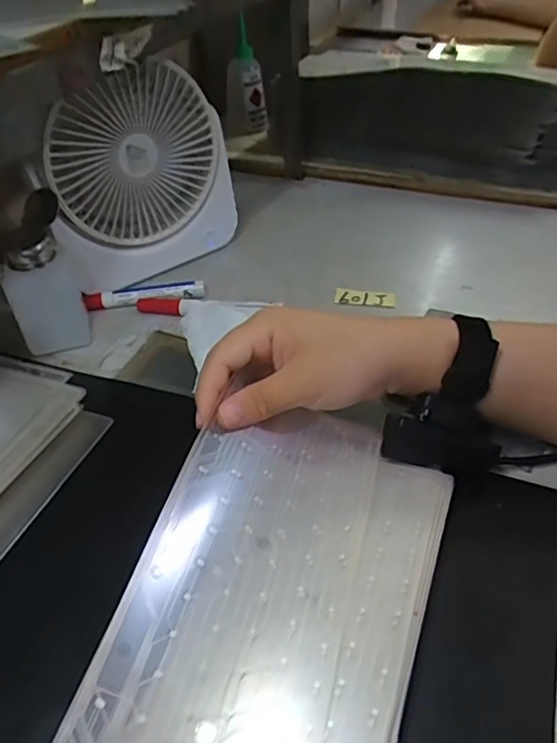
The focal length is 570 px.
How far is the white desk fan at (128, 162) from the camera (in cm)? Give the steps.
Edges: (100, 78), (175, 268)
Physical size ≈ 18.8 cm
Size in the image = sqrt((175 - 100)^2 + (268 - 78)^2) = 204 px
Distance = focal length * physical size / size in the image = 570 * 18.8 / 204 = 52.5 cm
